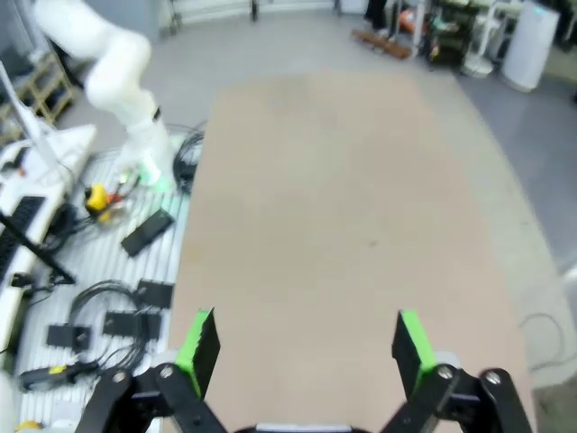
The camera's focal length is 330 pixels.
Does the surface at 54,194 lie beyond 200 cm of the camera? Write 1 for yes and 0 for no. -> 0
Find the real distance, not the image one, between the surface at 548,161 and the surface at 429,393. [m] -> Straight line: 2.65 m.
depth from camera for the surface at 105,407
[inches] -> It's 3 in away.
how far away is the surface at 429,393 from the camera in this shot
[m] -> About 0.08 m from the camera.
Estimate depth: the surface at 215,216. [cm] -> 63 cm from the camera.
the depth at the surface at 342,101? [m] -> Its depth is about 0.83 m.
